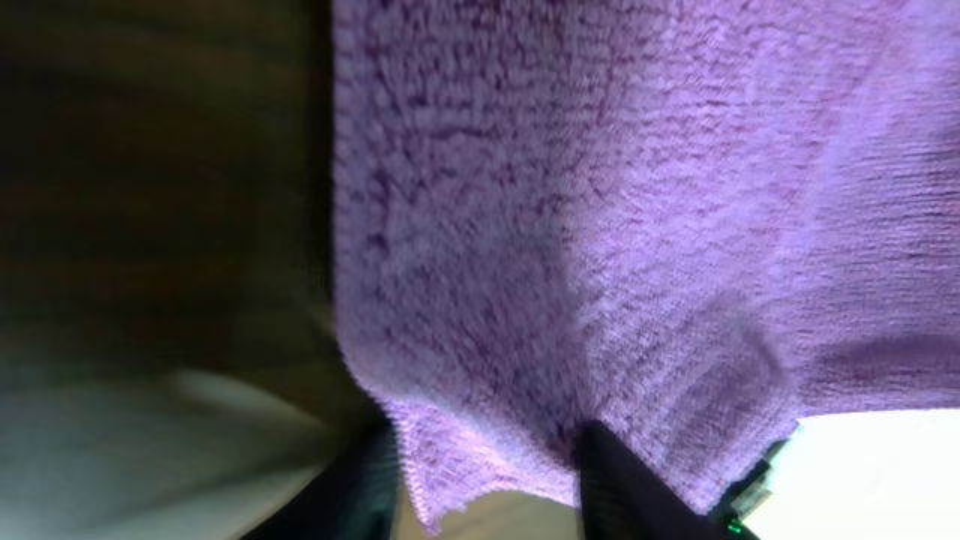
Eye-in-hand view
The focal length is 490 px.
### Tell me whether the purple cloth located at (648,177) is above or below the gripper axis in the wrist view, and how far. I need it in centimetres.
4.6 cm up

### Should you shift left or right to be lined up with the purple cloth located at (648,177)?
Right

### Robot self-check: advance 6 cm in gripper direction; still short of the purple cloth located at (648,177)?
No

